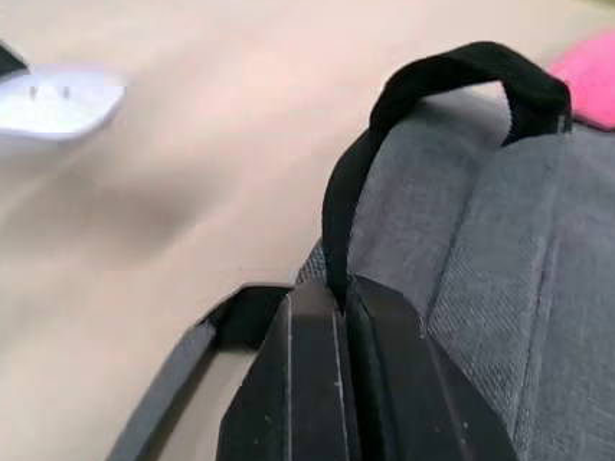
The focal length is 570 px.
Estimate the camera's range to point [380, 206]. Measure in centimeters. 12.8 cm
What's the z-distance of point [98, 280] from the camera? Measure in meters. 0.282 m
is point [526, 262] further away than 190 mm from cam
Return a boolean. false
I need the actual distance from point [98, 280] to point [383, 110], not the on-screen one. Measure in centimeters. 19.1 cm
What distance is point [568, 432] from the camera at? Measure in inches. 3.6 in
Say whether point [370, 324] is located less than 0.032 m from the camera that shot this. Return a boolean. false
